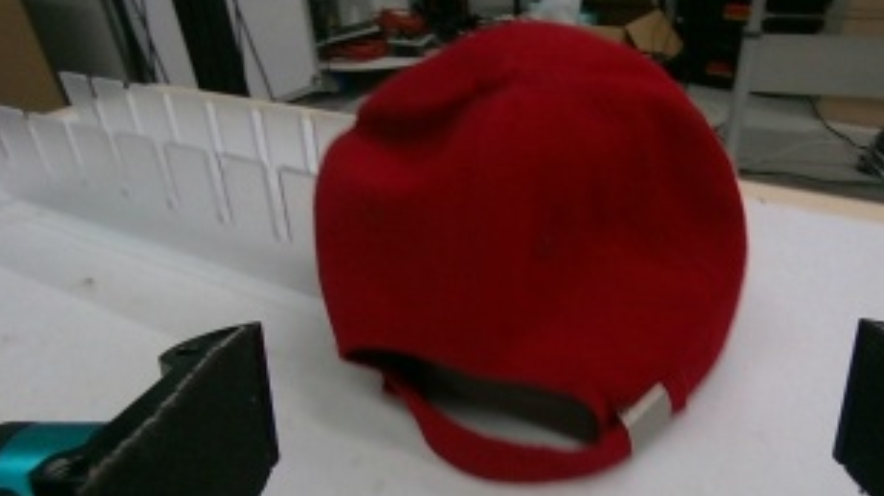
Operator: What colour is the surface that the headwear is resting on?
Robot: White
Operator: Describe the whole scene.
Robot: A baseball-style cap sits on a table with its adjustable back strap facing the camera, and dark gripper fingers show at the lower left and right edges. A low slotted barrier runs along the left side of the table. Behind it is a cluttered room with shelves, cables and assorted items.
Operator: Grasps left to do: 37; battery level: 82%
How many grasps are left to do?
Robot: There are 37 grasps left to do.
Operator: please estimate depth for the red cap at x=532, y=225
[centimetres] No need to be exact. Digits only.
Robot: 20
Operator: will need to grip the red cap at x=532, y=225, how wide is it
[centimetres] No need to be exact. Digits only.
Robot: 15
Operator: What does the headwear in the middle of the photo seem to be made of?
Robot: It seems to be made of fabric.
